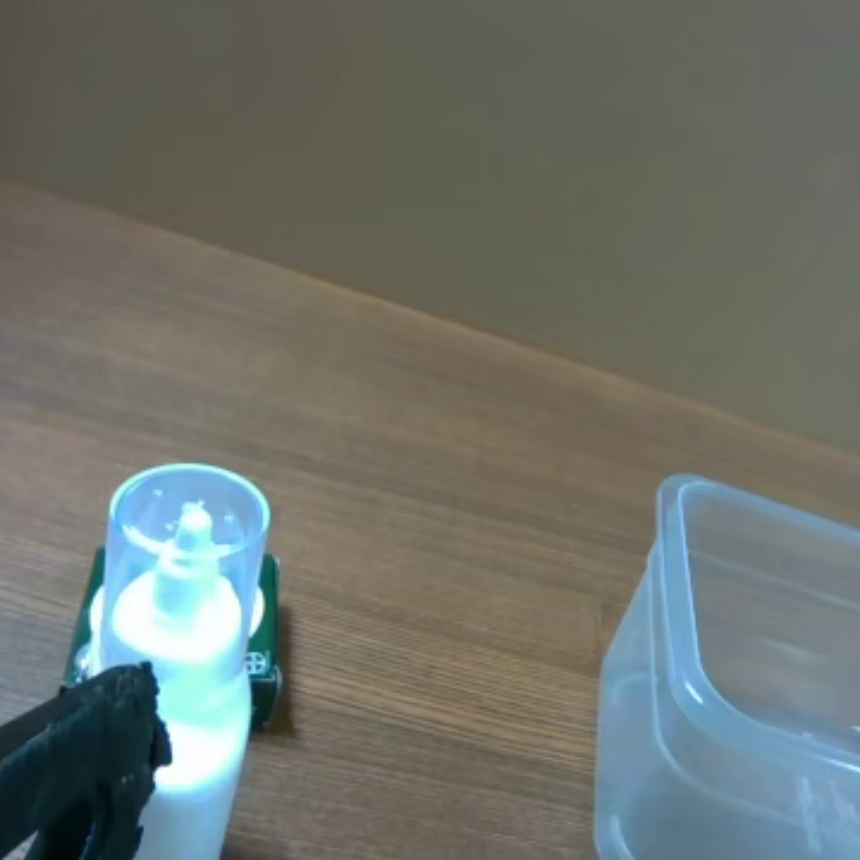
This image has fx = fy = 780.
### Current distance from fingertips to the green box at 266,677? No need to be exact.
It measures 19 cm.

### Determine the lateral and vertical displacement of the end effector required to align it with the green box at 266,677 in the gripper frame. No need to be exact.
You'd move 9 cm to the left and 12 cm down.

